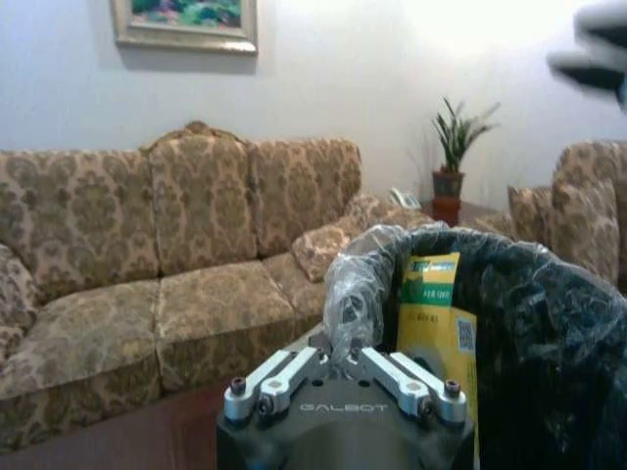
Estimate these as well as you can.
**Pixel (42, 263) to pixel (120, 339), how far (feet)? Roughly is fine. Say it as you would aloud.**
Two feet.

**Camera distance of pixel (42, 263) (feet)? Roughly is fine. Say it as you would aloud.**
Five feet.

**Looking at this photo, is pixel (217, 216) or pixel (316, 74) farther from where the picture was taken?**
Pixel (316, 74).

**Please identify which of pixel (120, 339) and pixel (307, 399) is nearest the camera.**
Pixel (307, 399).

